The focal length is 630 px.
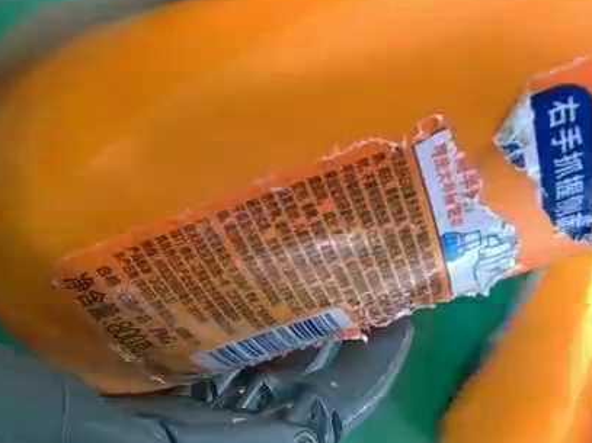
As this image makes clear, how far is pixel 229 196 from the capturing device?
0.10 metres

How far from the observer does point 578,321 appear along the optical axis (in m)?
0.30

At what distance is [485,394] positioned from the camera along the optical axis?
310 mm

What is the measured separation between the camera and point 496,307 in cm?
33.7

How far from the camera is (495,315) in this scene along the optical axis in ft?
1.11
